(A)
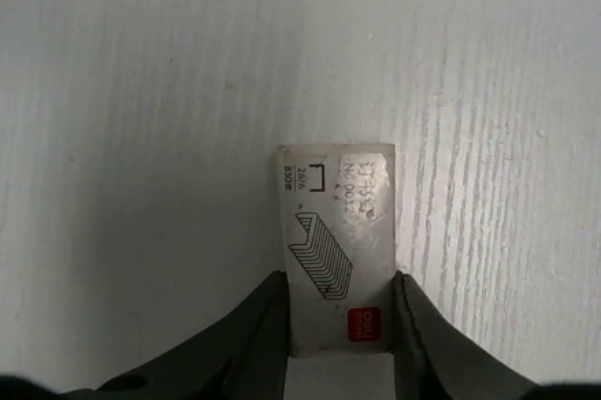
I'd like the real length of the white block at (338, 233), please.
~5.2 cm
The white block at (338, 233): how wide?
~2.8 cm
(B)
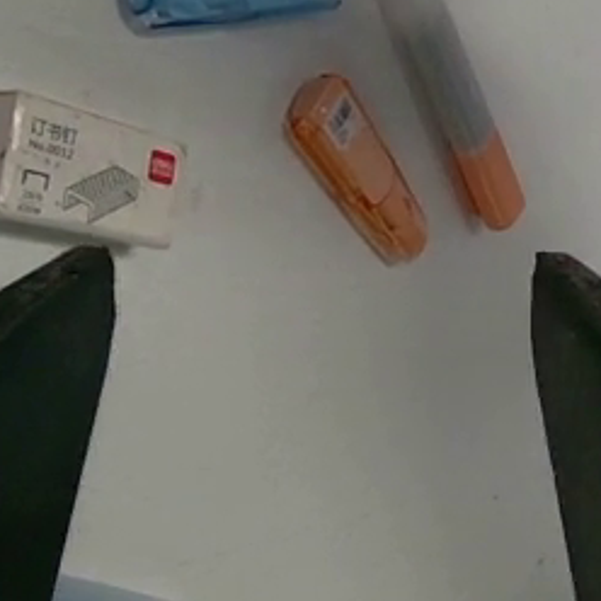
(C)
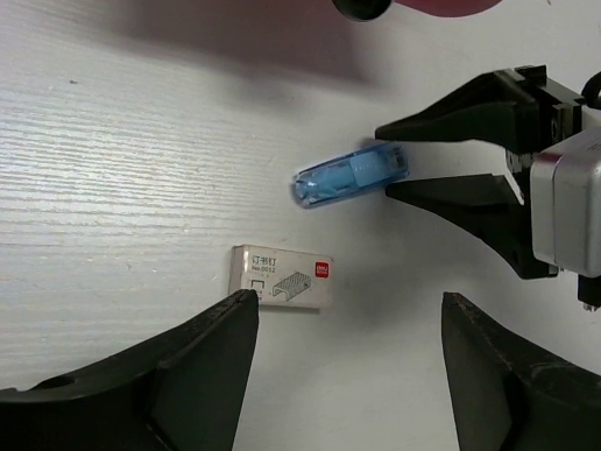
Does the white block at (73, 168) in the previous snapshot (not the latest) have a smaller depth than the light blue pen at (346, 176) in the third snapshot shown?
Yes
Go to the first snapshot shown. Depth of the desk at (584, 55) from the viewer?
~15.3 cm
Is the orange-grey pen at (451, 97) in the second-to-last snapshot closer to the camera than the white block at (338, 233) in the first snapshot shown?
No
